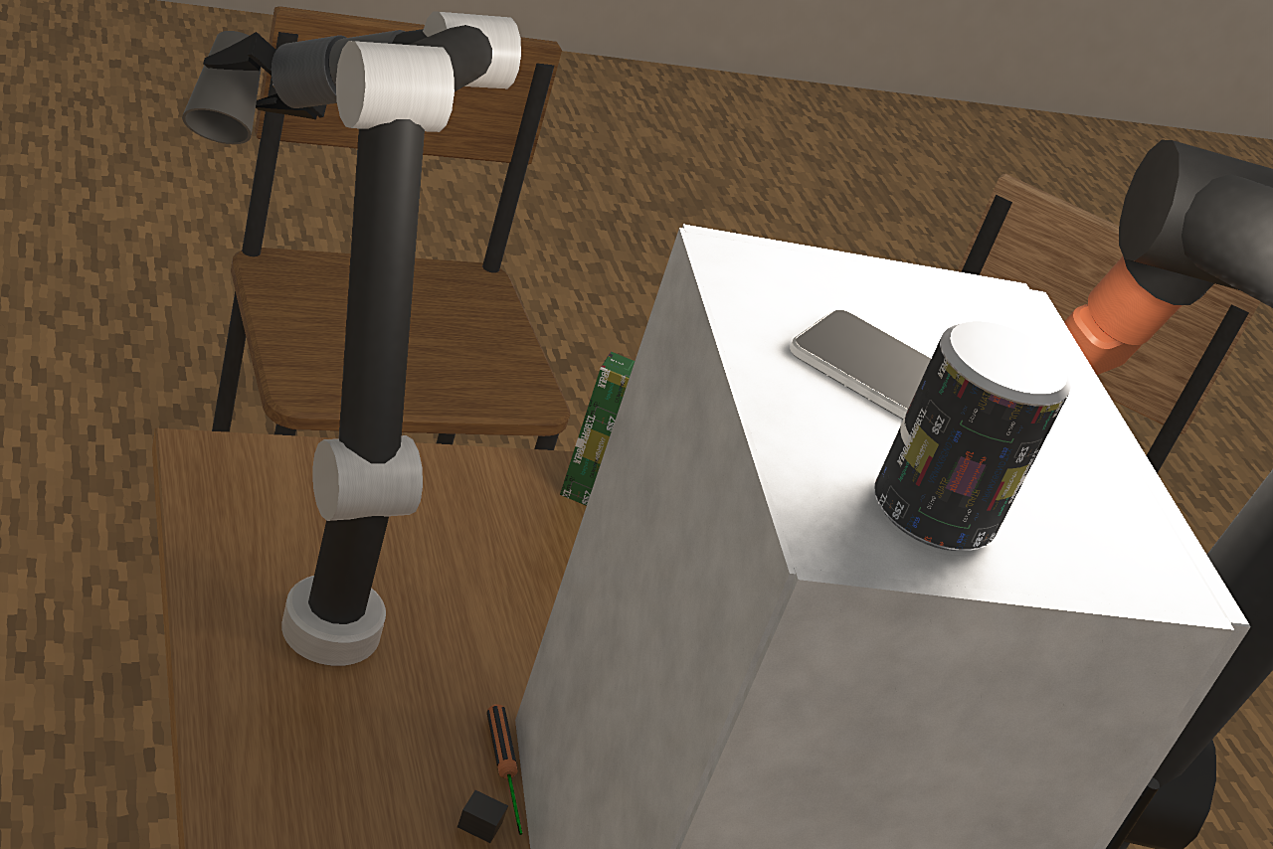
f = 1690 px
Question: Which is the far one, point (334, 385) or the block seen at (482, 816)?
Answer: Point (334, 385).

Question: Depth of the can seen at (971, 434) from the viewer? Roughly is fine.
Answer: 0.9 m.

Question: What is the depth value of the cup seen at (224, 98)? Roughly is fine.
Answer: 1.6 m.

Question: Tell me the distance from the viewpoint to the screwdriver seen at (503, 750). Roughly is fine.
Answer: 1.4 m.

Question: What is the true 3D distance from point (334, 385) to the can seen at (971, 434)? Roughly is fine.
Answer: 1.6 m.

